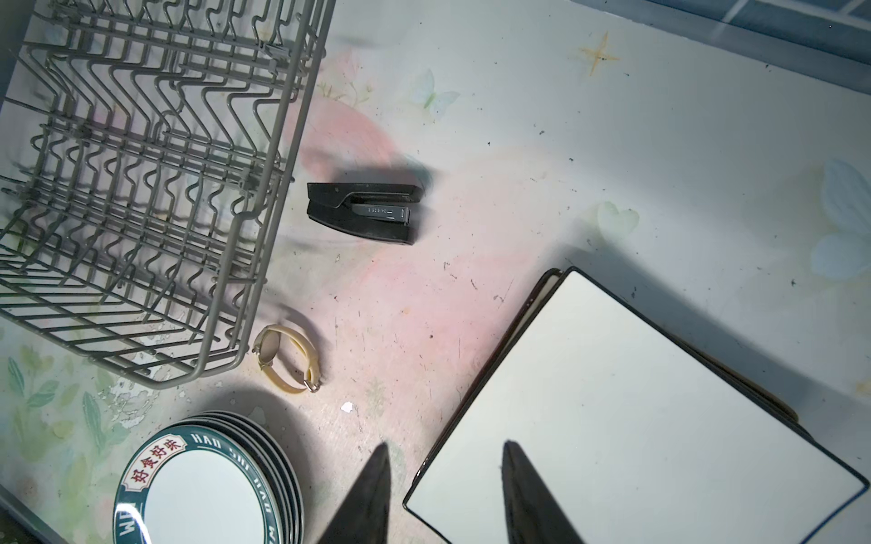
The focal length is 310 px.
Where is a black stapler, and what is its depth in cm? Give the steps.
Position in the image: (364, 210)
Opposite edges: (309, 202), (409, 214)
Apparent size = √((409 − 309)² + (214 − 202)²) = 101 px
Real size ≈ 9.3 cm
Depth = focal length × real size ÷ apparent size = 310 × 9.3 ÷ 101 = 28.5 cm
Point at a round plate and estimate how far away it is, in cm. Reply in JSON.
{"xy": [195, 493], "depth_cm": 29.7}
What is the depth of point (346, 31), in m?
0.303
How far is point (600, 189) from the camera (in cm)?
26.2
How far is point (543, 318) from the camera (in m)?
0.231
